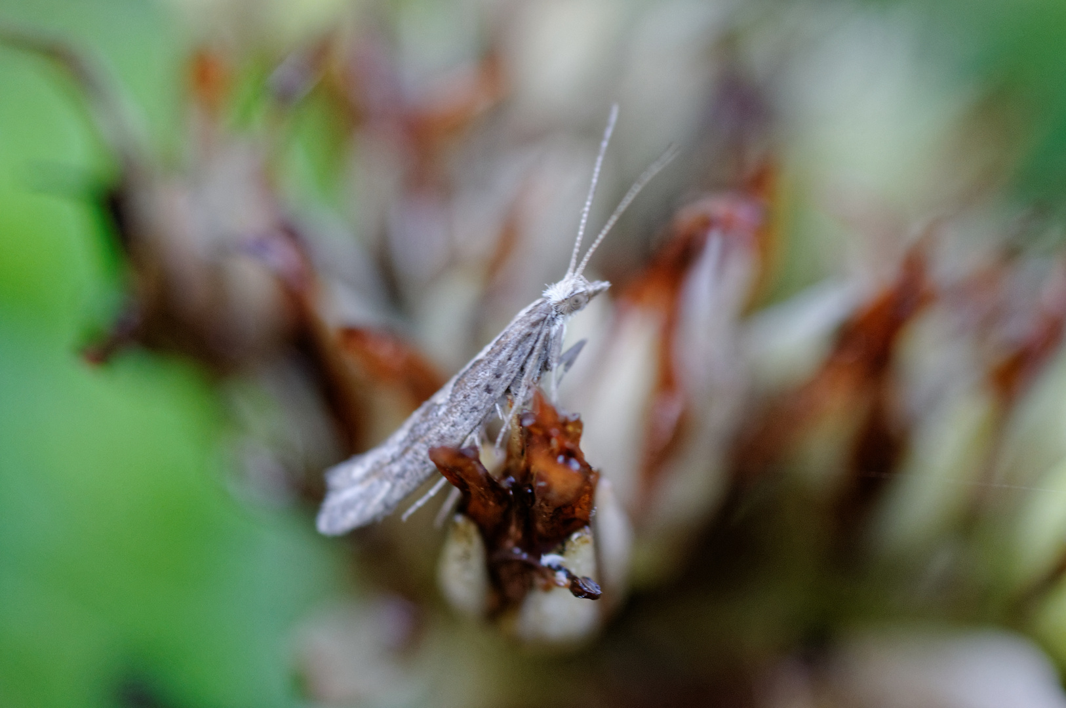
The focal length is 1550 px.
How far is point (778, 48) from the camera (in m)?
0.040
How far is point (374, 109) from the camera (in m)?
0.038
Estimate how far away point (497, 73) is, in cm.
4.0
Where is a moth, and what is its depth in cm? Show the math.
Position in the image: (474, 387)
Edges: (337, 534), (672, 151)
Size in the image = √((672 - 337)² + (534 - 151)²) = 509 px
True size ≈ 1.1 cm
Depth = focal length · true size / size in the image = 1550 · 1.1 / 509 = 3.3 cm
